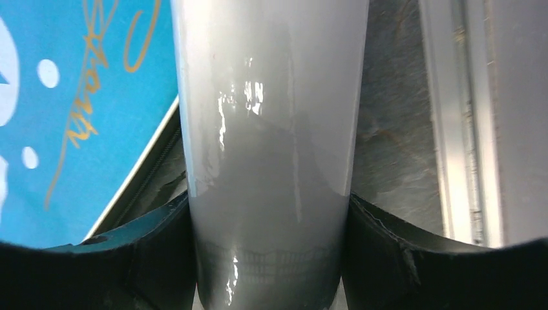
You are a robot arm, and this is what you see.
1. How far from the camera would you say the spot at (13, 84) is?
Roughly 0.189 m.
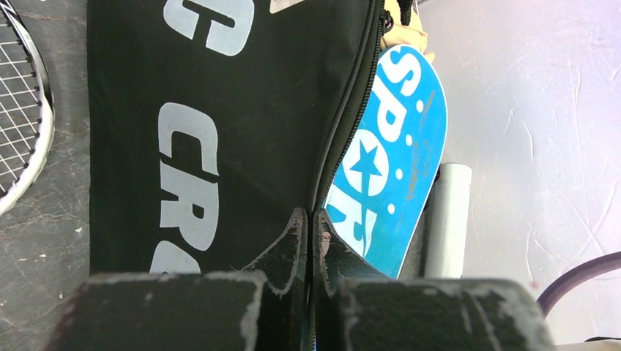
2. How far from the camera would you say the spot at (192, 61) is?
Roughly 0.181 m.
